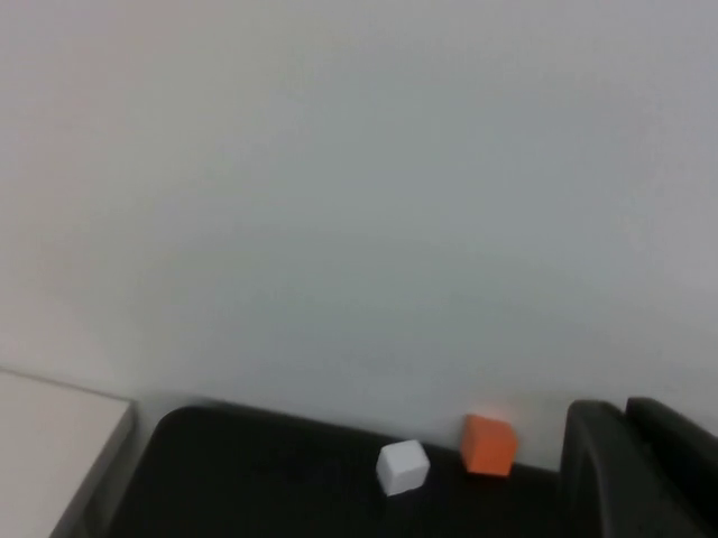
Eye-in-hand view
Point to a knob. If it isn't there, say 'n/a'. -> n/a
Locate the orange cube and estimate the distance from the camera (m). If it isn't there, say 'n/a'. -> (488, 445), 0.600 m
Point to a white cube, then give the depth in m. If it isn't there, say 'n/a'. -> (403, 466), 0.572 m
